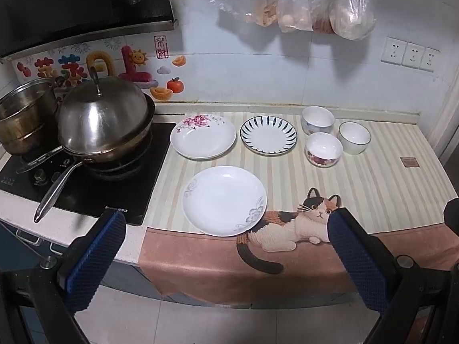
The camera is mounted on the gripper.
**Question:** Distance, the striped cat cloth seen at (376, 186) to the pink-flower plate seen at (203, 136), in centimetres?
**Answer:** Roughly 55.8 cm in a straight line.

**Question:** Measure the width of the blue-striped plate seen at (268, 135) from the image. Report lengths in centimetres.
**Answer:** I'd say 18.5 cm.

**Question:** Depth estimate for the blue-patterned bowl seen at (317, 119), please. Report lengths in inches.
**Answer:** 29.3 in, roughly.

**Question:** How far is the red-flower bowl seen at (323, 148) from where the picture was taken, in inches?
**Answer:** Roughly 26.4 in from the viewpoint.

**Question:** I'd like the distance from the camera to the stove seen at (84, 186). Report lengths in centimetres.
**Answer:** It's roughly 62.5 cm from the lens.

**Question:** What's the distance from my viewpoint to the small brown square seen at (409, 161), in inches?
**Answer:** Somewhere near 26.0 in.

